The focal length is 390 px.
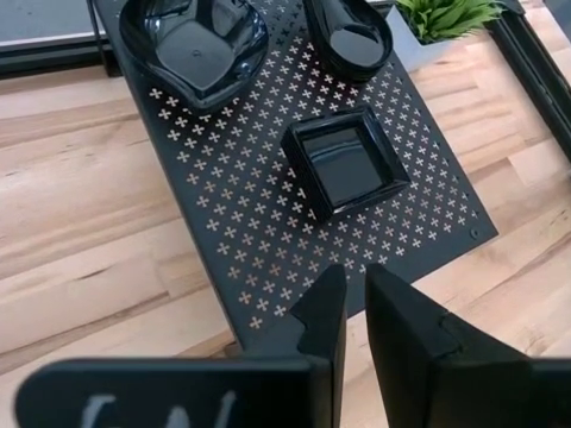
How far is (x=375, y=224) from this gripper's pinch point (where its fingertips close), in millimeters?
168

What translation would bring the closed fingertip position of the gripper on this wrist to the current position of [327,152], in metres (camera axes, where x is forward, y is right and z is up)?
(0.140, 0.007, 0.060)

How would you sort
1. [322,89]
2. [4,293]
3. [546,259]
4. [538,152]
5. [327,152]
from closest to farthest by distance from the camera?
[327,152] → [322,89] → [4,293] → [546,259] → [538,152]

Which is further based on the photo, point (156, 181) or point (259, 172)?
point (156, 181)

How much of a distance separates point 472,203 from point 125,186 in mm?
308

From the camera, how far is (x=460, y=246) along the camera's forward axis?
280 mm

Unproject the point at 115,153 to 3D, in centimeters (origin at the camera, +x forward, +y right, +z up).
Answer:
(38.1, -15.9, 5.7)

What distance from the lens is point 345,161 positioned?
250 mm

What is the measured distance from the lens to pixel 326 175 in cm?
24.2

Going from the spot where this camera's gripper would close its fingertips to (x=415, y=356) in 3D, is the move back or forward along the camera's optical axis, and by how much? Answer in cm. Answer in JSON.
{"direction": "back", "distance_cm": 4.6}

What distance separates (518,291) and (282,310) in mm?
357

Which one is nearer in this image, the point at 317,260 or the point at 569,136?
the point at 317,260

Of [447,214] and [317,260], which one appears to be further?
[447,214]

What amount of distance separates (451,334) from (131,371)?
50 mm

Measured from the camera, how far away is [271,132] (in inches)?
10.80

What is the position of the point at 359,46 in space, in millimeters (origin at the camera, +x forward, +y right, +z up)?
(281, 55, 123)

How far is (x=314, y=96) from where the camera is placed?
293 millimetres

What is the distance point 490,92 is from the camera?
547 mm

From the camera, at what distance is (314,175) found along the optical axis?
24.0 cm

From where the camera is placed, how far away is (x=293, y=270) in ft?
0.797

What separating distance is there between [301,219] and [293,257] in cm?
2.7

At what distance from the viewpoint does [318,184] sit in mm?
239

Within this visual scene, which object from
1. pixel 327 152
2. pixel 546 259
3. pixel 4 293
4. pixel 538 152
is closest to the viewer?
pixel 327 152

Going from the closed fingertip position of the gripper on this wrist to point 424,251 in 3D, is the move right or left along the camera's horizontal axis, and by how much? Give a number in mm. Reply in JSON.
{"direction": "right", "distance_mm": 80}

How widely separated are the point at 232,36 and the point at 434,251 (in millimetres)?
208

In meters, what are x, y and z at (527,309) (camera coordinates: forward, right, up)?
(0.438, 0.294, -0.116)

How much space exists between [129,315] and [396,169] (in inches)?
9.86
